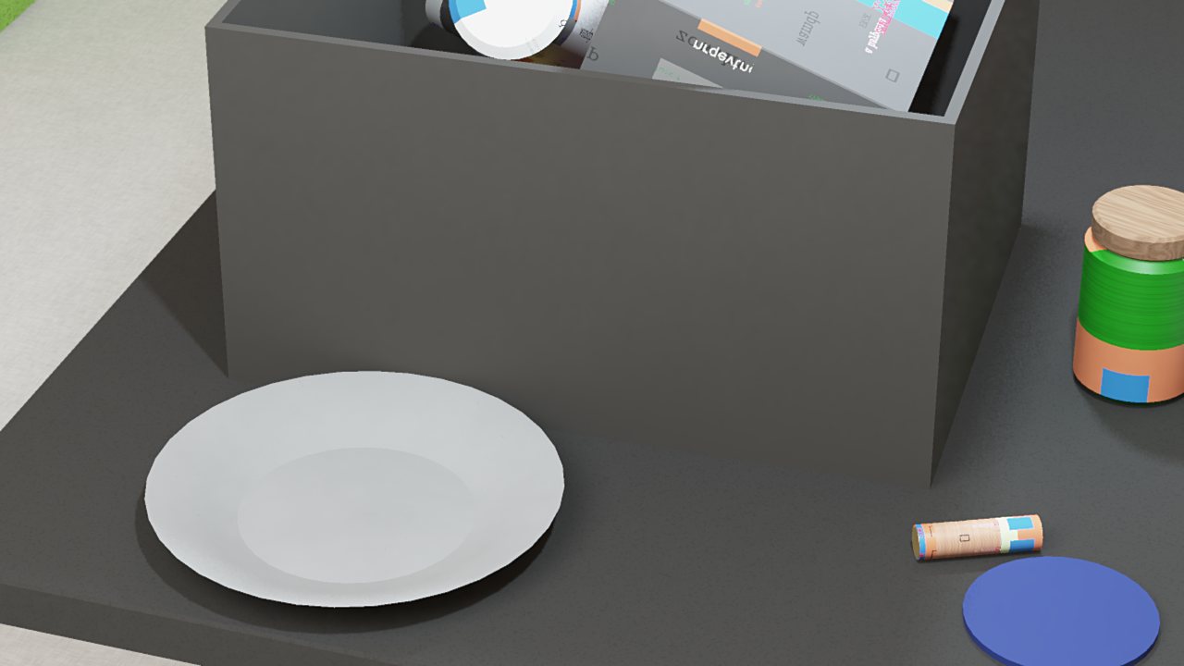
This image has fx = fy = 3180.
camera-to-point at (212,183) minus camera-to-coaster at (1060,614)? Roughly 1.72 m farther from the camera.
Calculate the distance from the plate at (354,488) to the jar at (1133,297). 0.43 m or so.
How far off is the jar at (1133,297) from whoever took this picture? 1.73 m.
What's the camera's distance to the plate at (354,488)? 1.69 m or so.
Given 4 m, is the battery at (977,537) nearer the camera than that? yes
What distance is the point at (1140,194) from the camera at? About 1.75 m.
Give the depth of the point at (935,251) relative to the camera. 1.62 m, roughly.
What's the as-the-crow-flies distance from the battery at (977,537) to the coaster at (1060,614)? Looks like 0.06 m.
